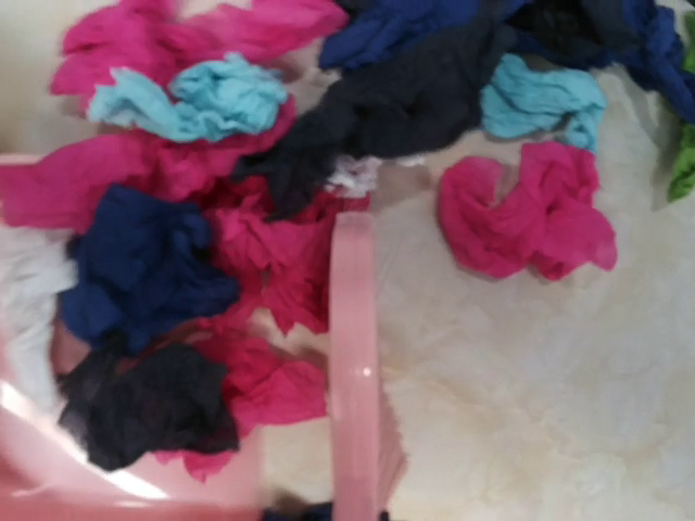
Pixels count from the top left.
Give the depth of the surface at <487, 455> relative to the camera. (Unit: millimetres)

237

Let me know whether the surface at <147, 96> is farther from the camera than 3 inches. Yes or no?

yes

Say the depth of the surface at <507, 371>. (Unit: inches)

9.4

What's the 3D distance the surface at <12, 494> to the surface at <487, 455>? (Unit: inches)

8.0

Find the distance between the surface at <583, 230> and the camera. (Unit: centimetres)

20.3

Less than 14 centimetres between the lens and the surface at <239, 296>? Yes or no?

no

